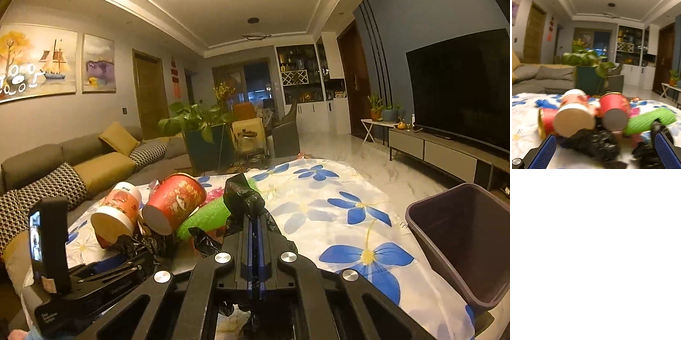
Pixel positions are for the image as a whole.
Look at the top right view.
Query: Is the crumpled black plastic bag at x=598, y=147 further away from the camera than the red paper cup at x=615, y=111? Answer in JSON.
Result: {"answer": false}
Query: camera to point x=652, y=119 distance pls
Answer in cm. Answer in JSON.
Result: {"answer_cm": 23.7}
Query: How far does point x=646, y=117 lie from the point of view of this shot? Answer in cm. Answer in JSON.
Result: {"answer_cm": 24.7}
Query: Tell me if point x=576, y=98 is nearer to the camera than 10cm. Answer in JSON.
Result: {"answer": false}
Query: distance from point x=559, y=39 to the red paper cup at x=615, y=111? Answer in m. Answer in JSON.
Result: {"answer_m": 5.393}
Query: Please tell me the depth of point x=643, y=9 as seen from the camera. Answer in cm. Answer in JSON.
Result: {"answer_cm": 339.0}
